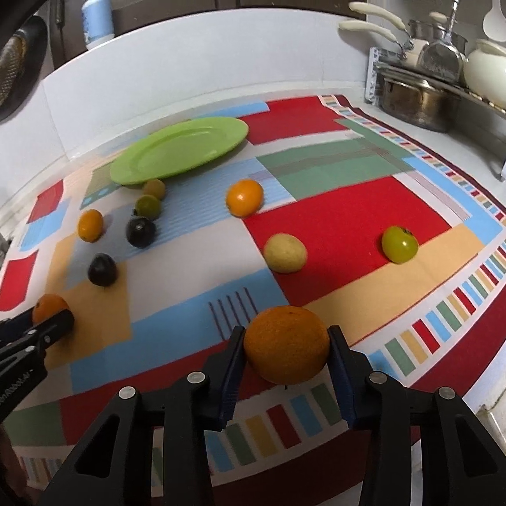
Q1. Which has fewer pixel columns between it and the image's left edge: the pale yellow fruit @ 285,252 or the green tomato-like fruit @ 400,244?
A) the pale yellow fruit
B) the green tomato-like fruit
A1. A

Q2. If the pale yellow fruit @ 285,252 were exchanged with the green tomato-like fruit @ 400,244, would the pale yellow fruit @ 285,252 have to travel rightward in the camera's view?
A) yes
B) no
A2. A

